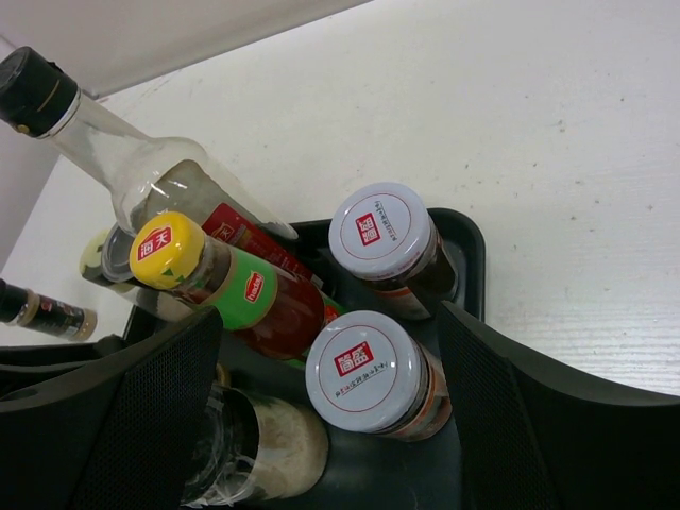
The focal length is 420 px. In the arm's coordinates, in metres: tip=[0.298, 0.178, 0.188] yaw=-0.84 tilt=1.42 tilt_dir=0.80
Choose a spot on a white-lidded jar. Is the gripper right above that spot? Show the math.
White-lidded jar: pixel (376, 383)
Going straight down, the gripper lands at: (398, 364)
Gap right in the picture ≈ -0.012 m
Gap up in the picture ≈ -0.008 m
Picture right, in the arm's axes = (cos(yaw), sin(yaw)) = (cos(-0.84), sin(-0.84)) = (0.667, -0.745)
Picture up, in the arm's axes = (-sin(yaw), cos(yaw)) = (0.745, 0.667)
Move = gap right × picture right + gap up × picture up = -0.012 × (0.667, -0.745) + (-0.008) × (0.745, 0.667) = (-0.014, 0.004) m
Target = tip + move = (0.298, 0.178) + (-0.014, 0.004) = (0.284, 0.182) m
Distance to move = √((-0.014)² + 0.004²) = 0.015 m
Lined up (within 0.02 m)? 0.015 < 0.02, so yes
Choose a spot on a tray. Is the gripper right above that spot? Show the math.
Tray: pixel (372, 472)
Going straight down, the gripper lands at: (398, 364)
Gap right in the picture ≈ -0.056 m
Gap up in the picture ≈ -0.041 m
Picture right, in the arm's axes = (cos(yaw), sin(yaw)) = (cos(-0.84), sin(-0.84)) = (0.667, -0.745)
Picture up, in the arm's axes = (-sin(yaw), cos(yaw)) = (0.745, 0.667)
Move = gap right × picture right + gap up × picture up = -0.056 × (0.667, -0.745) + (-0.041) × (0.745, 0.667) = (-0.068, 0.014) m
Target = tip + move = (0.298, 0.178) + (-0.068, 0.014) = (0.230, 0.192) m
Distance to move = √((-0.068)² + 0.014²) = 0.069 m
Lined up (within 0.02 m)? 0.069 ≥ 0.02, so no
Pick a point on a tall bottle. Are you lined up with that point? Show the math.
Tall bottle: pixel (152, 175)
Going straight down, the gripper lands at: (398, 364)
Gap right in the picture ≈ -0.090 m
Gap up in the picture ≈ 0.085 m
Picture right, in the arm's axes = (cos(yaw), sin(yaw)) = (cos(-0.84), sin(-0.84)) = (0.667, -0.745)
Picture up, in the arm's axes = (-sin(yaw), cos(yaw)) = (0.745, 0.667)
Move = gap right × picture right + gap up × picture up = -0.090 × (0.667, -0.745) + 0.085 × (0.745, 0.667) = (0.003, 0.124) m
Target = tip + move = (0.298, 0.178) + (0.003, 0.124) = (0.301, 0.302) m
Distance to move = √(0.003² + 0.124²) = 0.124 m
Lined up (within 0.02 m)? 0.124 ≥ 0.02, so no
